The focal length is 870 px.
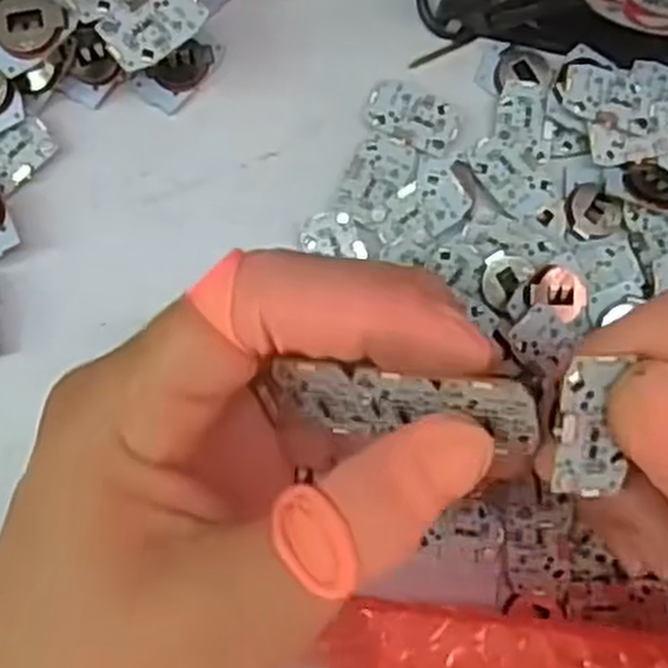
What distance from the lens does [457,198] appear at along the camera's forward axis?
26.6 centimetres

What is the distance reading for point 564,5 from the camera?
9.77 inches

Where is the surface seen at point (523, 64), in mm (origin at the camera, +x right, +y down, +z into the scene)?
(62, -88, 279)

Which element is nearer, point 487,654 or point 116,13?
point 487,654

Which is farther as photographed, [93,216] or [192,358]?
[93,216]

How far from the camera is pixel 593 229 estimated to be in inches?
10.88

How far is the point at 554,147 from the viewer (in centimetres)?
27.6

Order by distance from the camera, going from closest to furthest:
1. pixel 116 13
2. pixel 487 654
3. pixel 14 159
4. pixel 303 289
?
pixel 303 289 < pixel 487 654 < pixel 116 13 < pixel 14 159

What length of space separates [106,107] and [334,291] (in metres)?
0.147

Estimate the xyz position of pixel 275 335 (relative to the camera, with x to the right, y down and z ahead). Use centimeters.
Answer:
(-1.1, 0.0, 16.4)

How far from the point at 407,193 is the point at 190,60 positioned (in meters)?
0.081

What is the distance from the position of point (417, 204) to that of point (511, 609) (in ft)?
0.411

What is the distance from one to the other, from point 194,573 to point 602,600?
5.96 inches

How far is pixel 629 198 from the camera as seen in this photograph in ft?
0.896

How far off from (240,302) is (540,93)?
6.23 inches

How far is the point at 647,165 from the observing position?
10.99 inches

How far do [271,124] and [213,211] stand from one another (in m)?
0.035

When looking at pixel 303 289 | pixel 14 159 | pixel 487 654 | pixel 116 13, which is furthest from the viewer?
pixel 14 159

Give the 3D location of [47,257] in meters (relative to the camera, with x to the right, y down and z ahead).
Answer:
(-0.087, -0.023, 0.261)

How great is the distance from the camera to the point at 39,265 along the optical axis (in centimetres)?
26.1

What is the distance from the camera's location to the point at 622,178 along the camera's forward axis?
0.276m

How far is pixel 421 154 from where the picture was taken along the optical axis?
275mm
